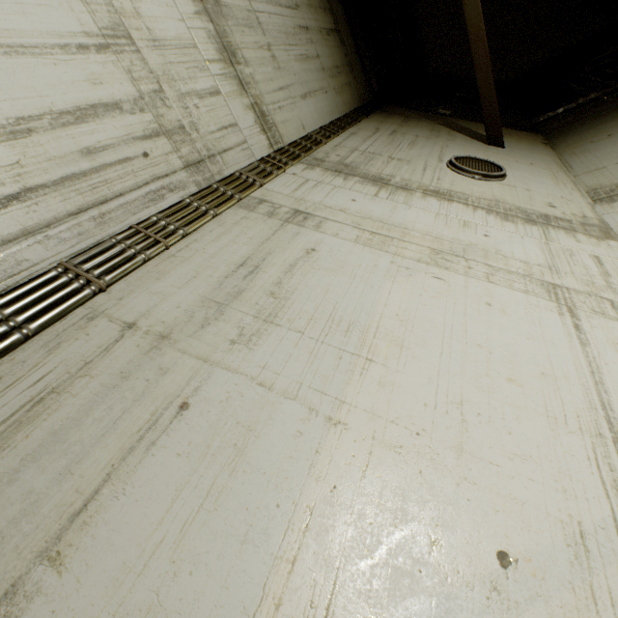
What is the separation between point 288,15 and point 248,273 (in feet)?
17.0

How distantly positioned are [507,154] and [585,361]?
5.08 meters

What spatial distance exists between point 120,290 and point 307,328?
1.20 metres

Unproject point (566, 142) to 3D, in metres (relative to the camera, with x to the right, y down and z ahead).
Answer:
(5.12, -3.31, 6.14)

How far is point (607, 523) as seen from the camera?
4.08 feet

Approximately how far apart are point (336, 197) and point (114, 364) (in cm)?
264

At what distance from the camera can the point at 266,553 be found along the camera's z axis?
1.06 metres

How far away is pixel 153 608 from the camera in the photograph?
0.94 metres

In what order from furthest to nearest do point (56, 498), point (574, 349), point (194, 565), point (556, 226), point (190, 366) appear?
point (556, 226) > point (574, 349) > point (190, 366) > point (56, 498) > point (194, 565)

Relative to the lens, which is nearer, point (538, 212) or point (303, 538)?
point (303, 538)

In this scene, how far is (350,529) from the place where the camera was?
3.74 ft

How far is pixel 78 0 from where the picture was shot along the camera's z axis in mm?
2307

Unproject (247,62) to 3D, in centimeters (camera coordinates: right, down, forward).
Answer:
(-77, -310, 388)

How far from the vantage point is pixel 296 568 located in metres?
1.04

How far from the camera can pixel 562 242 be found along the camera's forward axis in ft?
10.1

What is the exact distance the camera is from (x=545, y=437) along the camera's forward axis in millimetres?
1495

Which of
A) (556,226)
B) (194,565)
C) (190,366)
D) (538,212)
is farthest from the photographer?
(538,212)

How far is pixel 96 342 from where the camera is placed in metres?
1.63

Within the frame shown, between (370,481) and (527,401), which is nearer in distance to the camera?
(370,481)

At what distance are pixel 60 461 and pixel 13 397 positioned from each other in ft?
1.41

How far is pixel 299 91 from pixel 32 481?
558 centimetres

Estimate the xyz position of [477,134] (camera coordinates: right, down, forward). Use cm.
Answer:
(351, -363, 643)

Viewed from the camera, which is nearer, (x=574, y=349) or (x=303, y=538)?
(x=303, y=538)
